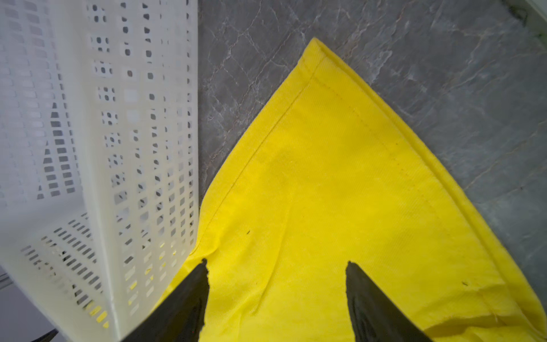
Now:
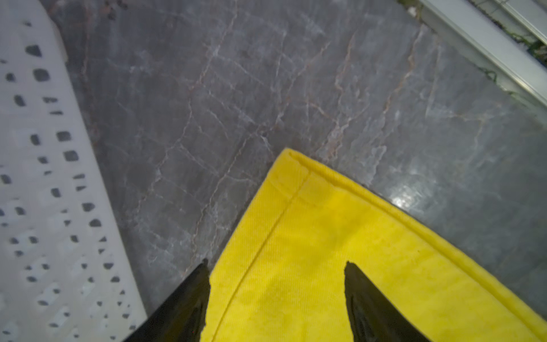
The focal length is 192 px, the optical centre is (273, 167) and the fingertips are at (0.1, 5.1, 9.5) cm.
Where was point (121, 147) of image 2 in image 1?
[212, 30]
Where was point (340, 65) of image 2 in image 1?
out of view
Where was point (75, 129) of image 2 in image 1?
[192, 13]
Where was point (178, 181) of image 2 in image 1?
[240, 61]
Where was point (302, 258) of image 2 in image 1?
[306, 134]
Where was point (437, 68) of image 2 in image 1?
out of view
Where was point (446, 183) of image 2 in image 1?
[436, 91]
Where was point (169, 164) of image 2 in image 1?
[237, 46]
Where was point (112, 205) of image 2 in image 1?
[198, 72]
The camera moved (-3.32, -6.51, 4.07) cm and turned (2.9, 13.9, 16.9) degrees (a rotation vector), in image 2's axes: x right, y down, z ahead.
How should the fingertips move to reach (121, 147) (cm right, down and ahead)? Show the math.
Match in image 1: (212, 30)
Lens distortion: small, but non-square pixels can throw off triangulation
Depth ≈ 10.7 cm
Right of the camera = (x - centre x) · depth / focal length = (121 - 273) · 10.7 / 192 = -8.5 cm
Down from the camera = (y - centre y) · depth / focal length = (147 - 167) · 10.7 / 192 = -1.1 cm
Offset = (right, down, depth) - fingertips = (-8.5, -1.1, 10.7) - (0.1, 5.1, 9.5) = (-8.6, -6.2, 1.2) cm
Between the fingers? no
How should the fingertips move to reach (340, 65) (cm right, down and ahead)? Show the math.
Match in image 1: out of view, so can't triangulate
Depth ≈ 8.7 cm
Right of the camera ≈ 3.1 cm
Down from the camera ≈ -4.3 cm
Offset = (right, down, depth) - fingertips = (3.1, -4.3, 8.7) - (0.1, 5.1, 9.5) = (3.0, -9.4, -0.8) cm
Between the fingers? no
